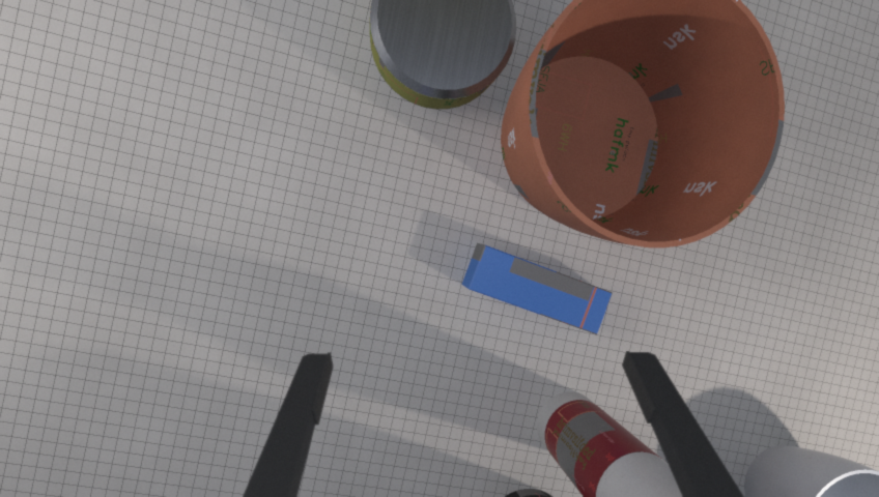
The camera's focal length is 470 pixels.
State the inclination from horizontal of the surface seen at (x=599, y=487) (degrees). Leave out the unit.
89

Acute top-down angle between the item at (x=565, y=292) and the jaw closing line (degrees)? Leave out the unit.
21

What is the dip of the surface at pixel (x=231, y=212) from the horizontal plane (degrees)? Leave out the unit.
0

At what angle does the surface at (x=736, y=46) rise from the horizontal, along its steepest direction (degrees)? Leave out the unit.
86

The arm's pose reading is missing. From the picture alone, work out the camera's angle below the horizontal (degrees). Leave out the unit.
81

